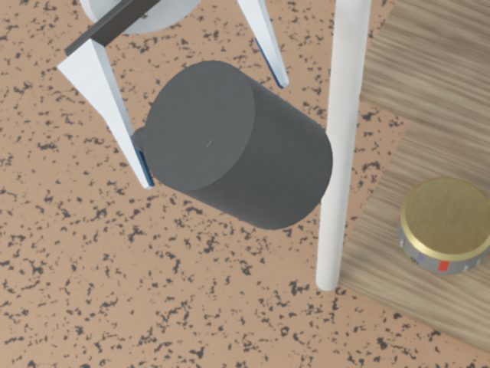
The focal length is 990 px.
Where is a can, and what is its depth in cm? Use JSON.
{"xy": [445, 225], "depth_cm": 86.3}
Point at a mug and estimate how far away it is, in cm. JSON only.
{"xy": [236, 146], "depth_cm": 47.1}
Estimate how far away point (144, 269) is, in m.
0.90
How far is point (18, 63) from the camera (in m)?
1.02
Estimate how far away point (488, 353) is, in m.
0.84
